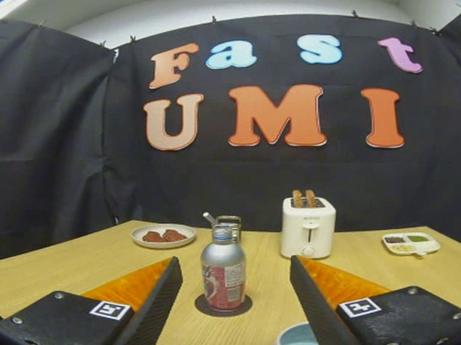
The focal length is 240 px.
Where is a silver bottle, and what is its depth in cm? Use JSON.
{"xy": [223, 273], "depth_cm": 33.8}
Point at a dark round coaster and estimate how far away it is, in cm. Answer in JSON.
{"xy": [224, 312], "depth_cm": 35.6}
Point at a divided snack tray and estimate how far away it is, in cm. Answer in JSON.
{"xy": [410, 243], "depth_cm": 52.1}
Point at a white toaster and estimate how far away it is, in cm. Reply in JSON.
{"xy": [308, 226], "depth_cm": 51.7}
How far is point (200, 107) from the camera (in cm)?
104.0
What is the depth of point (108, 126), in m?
1.217
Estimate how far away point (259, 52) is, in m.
0.912
